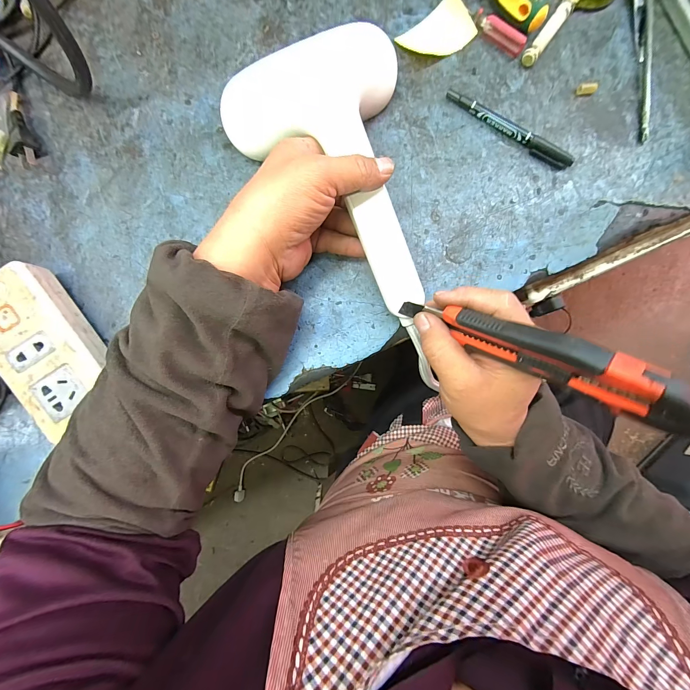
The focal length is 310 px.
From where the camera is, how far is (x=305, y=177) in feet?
0.669

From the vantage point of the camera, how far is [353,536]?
0.241 metres

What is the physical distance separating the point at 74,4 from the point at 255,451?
105.3 centimetres

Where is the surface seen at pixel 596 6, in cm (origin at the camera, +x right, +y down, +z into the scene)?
(25.2, -33.9, 31.0)

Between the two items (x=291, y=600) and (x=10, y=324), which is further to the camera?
(x=10, y=324)

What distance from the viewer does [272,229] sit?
207 millimetres

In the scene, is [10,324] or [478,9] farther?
[478,9]

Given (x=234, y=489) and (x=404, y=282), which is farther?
(x=234, y=489)

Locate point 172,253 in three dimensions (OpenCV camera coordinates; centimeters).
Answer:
(-11.0, -5.8, 19.7)

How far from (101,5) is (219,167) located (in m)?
0.204

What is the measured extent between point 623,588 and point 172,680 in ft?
0.854

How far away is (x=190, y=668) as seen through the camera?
0.165m

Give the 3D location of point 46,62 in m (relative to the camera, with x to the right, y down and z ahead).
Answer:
(-0.293, -0.277, 0.303)

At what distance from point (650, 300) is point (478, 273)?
4.237 ft

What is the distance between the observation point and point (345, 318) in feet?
0.965

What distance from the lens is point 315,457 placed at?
1.092 meters

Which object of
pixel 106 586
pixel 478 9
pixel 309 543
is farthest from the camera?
pixel 478 9

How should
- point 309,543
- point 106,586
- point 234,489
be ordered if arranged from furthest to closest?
1. point 234,489
2. point 309,543
3. point 106,586

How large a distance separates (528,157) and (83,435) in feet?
1.457

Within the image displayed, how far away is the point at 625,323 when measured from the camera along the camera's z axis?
1.147 meters

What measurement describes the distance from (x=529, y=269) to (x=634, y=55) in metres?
0.246

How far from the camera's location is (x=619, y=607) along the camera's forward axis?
175mm

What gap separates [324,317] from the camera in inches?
11.60
